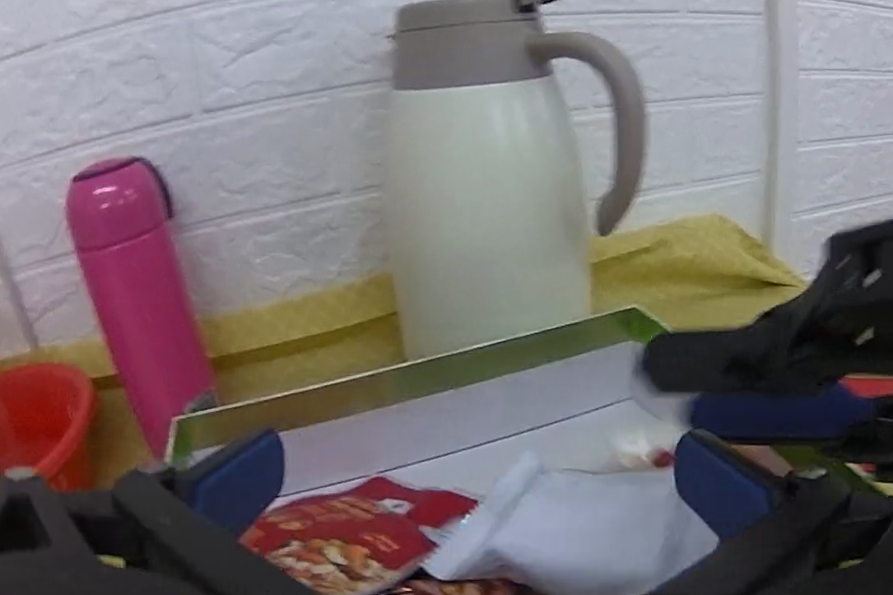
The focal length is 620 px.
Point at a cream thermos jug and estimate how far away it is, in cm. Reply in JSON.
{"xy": [488, 200], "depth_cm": 33.1}
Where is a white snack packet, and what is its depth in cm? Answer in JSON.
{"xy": [574, 533], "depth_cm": 20.5}
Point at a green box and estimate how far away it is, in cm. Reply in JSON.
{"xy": [418, 389], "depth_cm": 32.8}
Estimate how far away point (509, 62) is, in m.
0.313
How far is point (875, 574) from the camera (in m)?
0.058
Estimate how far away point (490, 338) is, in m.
0.358
